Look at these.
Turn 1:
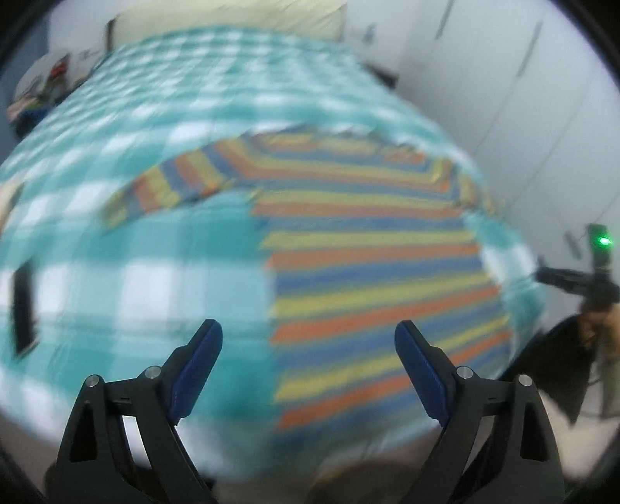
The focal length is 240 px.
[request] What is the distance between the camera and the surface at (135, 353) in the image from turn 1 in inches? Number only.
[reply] 6.9
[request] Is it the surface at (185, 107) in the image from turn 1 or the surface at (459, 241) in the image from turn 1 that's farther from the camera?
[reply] surface at (185, 107) in the image from turn 1
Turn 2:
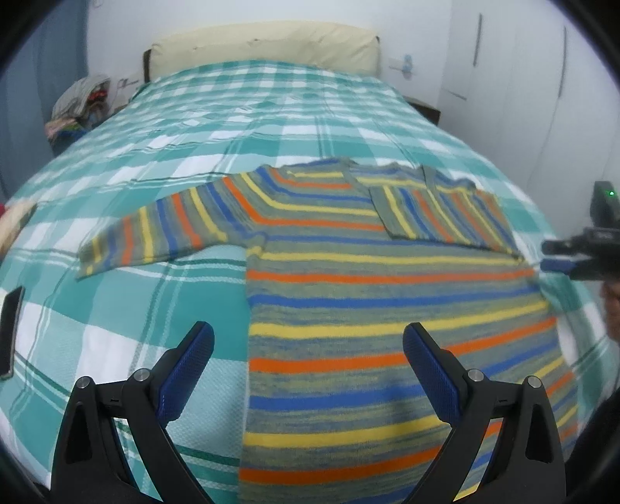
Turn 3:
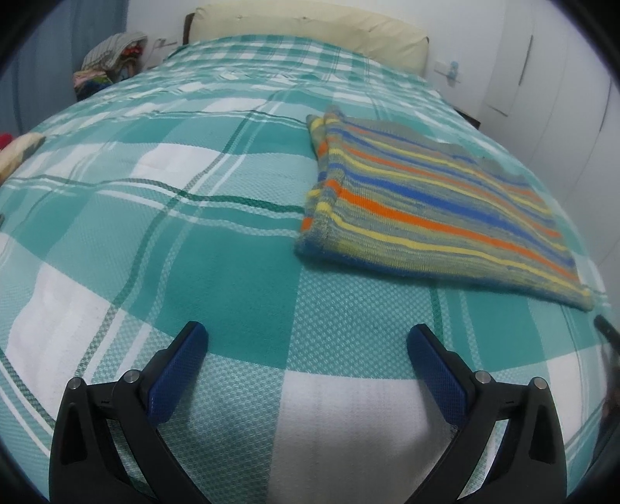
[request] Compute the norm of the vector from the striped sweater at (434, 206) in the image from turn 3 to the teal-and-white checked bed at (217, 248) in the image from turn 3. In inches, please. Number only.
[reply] 5.9
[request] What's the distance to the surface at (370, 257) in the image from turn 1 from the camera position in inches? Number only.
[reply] 11.2
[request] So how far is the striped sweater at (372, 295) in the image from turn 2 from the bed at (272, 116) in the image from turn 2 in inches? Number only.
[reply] 23.6
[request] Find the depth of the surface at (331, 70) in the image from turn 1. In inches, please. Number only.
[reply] 33.1
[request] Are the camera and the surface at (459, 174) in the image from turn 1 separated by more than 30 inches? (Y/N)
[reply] N
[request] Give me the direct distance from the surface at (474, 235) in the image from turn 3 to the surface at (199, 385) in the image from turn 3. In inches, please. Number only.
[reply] 7.5
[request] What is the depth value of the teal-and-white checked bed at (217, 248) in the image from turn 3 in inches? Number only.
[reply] 4.7
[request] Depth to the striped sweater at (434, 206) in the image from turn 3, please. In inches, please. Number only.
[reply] 6.1
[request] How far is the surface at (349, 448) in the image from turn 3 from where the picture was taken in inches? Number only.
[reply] 2.7
